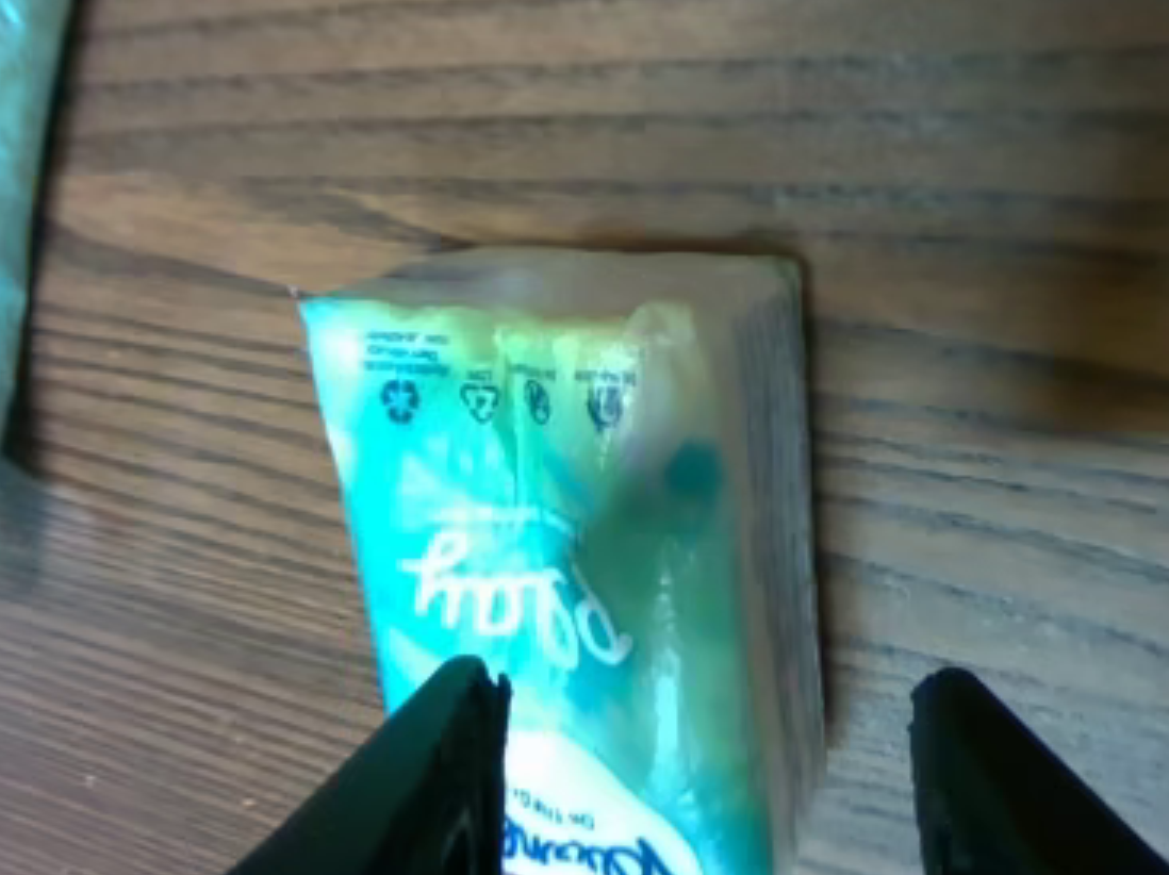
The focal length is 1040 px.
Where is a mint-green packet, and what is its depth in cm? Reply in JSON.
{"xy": [560, 388], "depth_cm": 10.0}
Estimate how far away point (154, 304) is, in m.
0.153
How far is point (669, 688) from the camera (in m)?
0.106
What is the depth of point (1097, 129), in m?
0.105
